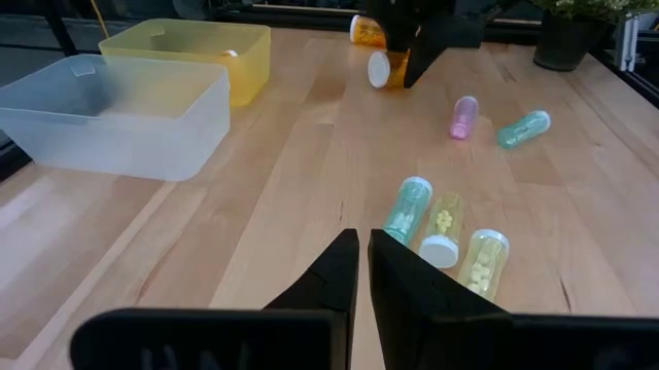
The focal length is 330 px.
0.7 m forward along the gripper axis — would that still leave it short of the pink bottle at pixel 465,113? Nope.
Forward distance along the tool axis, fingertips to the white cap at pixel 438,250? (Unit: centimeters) Still 11.4 cm.
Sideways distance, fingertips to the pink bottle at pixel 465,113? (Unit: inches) Roughly 5.7 in to the right for the pink bottle at pixel 465,113.
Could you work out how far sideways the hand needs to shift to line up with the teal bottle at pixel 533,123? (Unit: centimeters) Around 21.6 cm to the right.
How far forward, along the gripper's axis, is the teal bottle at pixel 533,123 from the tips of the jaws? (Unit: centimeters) About 28.0 cm, forward only.
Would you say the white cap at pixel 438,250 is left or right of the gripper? Right, no doubt.
